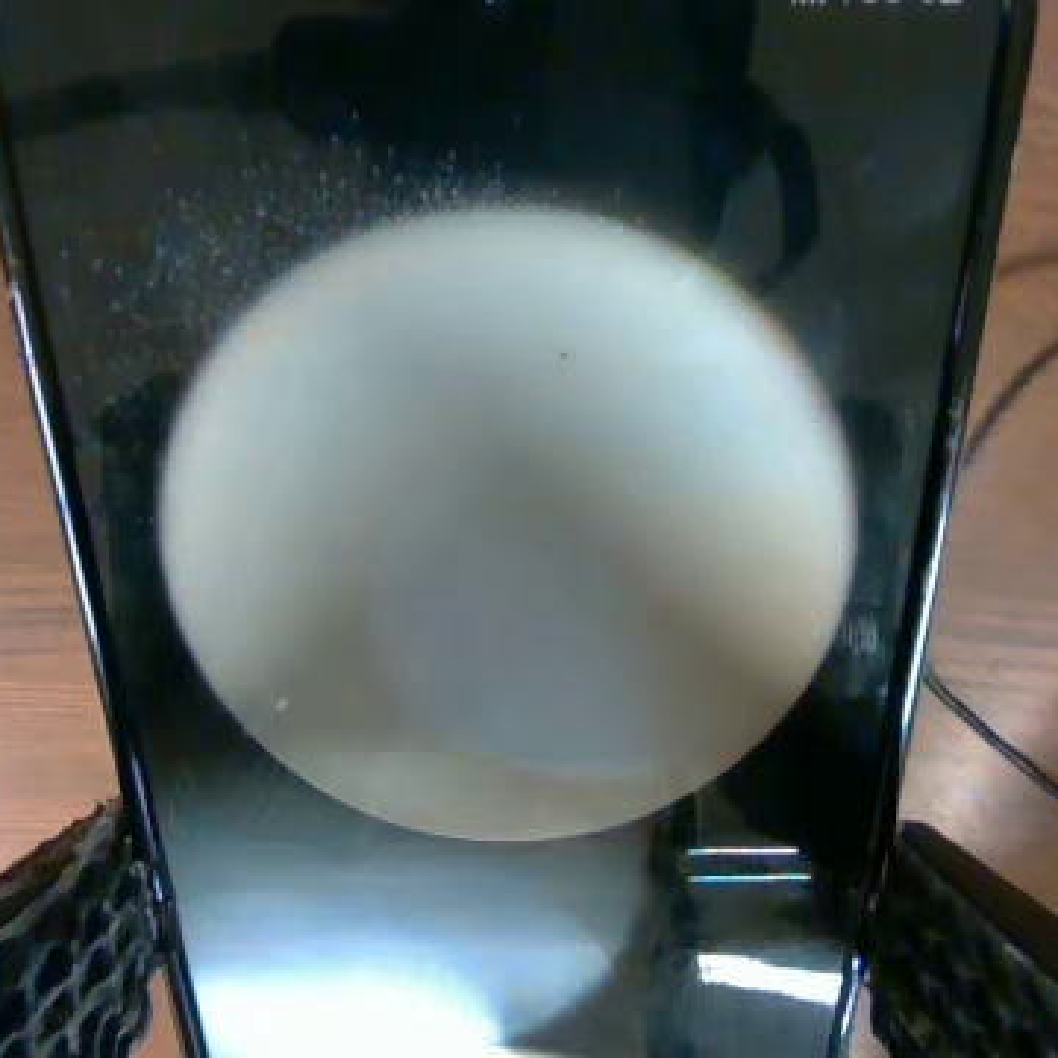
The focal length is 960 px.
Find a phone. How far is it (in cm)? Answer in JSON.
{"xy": [786, 130], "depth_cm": 7.0}
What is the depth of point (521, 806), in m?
0.09
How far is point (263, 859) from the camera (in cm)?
9.2
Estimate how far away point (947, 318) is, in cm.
7.5
